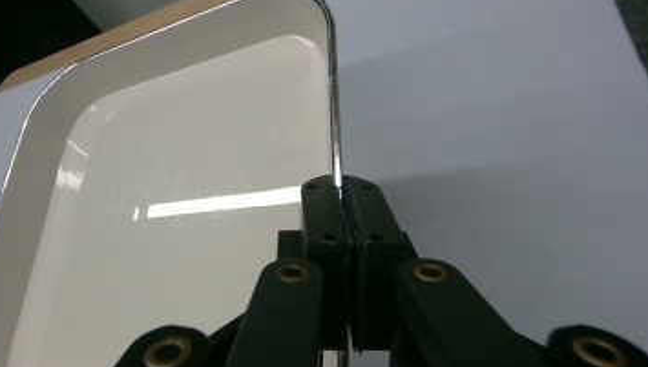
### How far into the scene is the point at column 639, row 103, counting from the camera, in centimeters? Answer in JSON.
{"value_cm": 17.4}

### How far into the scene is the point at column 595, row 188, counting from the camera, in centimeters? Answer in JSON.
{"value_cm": 16.2}

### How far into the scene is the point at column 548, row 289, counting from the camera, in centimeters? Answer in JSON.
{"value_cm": 14.9}

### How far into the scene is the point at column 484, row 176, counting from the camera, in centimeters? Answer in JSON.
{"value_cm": 18.1}

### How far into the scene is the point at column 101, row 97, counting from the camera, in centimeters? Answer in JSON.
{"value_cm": 24.5}

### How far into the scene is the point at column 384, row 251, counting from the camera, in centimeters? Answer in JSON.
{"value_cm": 7.6}

